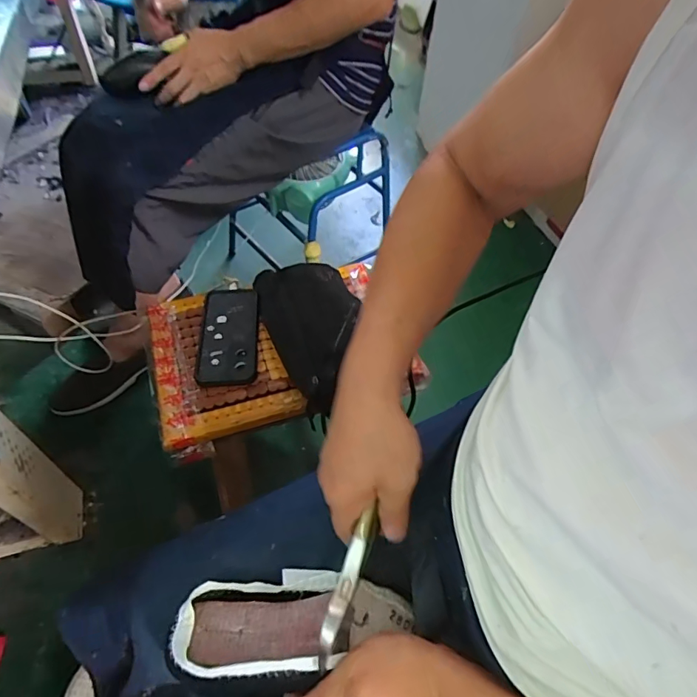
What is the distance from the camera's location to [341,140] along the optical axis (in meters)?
1.014

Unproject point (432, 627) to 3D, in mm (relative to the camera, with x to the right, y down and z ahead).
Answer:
(65, 218, 363)

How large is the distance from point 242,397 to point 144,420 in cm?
64.1

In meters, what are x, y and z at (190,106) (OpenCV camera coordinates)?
(-0.311, -0.474, 0.920)

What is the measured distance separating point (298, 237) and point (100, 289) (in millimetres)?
544

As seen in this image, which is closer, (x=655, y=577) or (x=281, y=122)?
(x=655, y=577)

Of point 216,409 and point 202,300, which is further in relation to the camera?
point 202,300

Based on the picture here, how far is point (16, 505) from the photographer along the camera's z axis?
0.730m

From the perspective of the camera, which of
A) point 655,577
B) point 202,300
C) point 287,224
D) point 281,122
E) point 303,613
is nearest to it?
point 655,577

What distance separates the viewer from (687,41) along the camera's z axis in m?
0.195

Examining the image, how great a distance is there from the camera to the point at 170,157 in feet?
2.855

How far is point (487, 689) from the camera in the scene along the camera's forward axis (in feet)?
0.978

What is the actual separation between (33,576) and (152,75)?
3.178ft

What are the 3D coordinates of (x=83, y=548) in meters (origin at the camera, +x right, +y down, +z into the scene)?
(-0.535, 0.404, 0.939)

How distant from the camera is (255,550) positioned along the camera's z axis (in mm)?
409

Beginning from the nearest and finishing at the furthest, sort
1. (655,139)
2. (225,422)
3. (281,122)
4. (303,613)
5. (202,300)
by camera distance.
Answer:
1. (655,139)
2. (303,613)
3. (225,422)
4. (202,300)
5. (281,122)

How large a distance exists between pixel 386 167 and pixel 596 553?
1.116 metres

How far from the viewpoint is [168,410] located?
1.955ft

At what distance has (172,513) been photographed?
1025mm

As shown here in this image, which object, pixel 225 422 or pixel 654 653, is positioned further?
pixel 225 422

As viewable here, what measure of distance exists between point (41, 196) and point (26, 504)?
47.20 inches

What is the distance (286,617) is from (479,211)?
36.4 cm

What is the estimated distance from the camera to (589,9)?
0.246 m
